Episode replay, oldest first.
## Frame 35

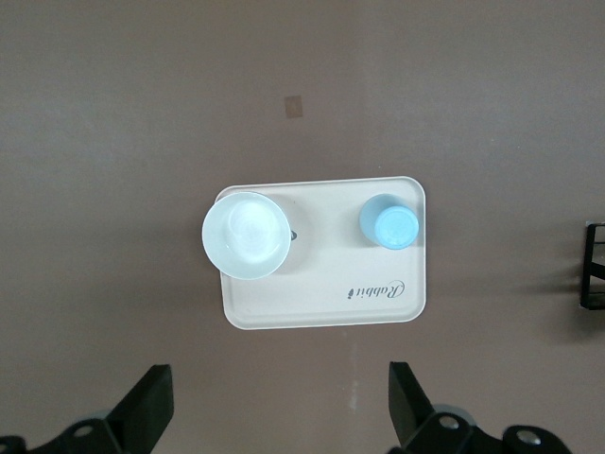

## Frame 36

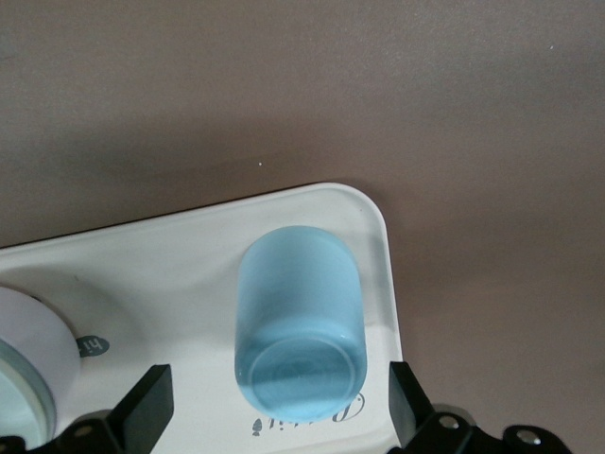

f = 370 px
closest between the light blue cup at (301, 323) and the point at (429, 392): The light blue cup at (301, 323).
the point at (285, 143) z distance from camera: 7.9 in.
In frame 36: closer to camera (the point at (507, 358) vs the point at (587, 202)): The point at (587, 202).
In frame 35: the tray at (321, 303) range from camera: 22.2 in.
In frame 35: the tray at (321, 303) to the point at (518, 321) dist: 12.1 in.
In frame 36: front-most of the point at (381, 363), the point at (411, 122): The point at (411, 122).
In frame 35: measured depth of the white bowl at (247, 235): 20.9 in.
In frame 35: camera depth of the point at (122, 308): 22.4 in.
